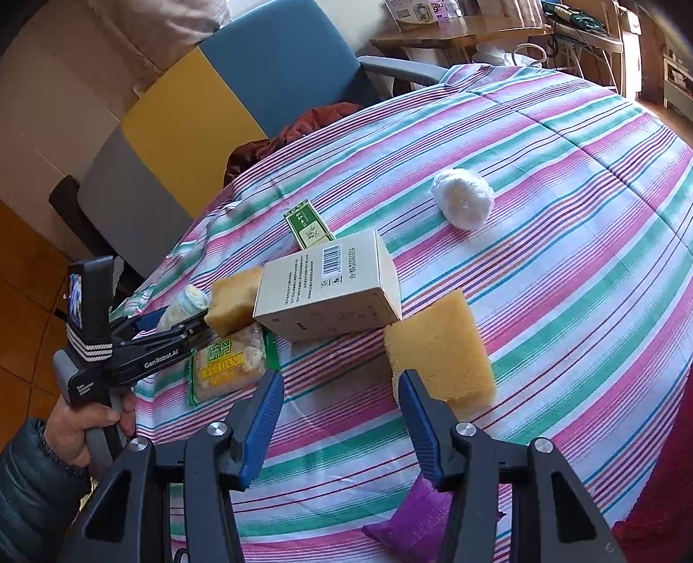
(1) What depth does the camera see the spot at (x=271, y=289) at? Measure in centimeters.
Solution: 20.0
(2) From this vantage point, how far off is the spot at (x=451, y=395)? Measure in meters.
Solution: 0.124
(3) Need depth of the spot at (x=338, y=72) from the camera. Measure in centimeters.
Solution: 67.7
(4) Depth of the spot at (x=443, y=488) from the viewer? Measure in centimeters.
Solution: 5.9
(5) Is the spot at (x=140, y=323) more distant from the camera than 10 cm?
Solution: yes
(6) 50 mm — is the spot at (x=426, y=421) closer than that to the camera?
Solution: no
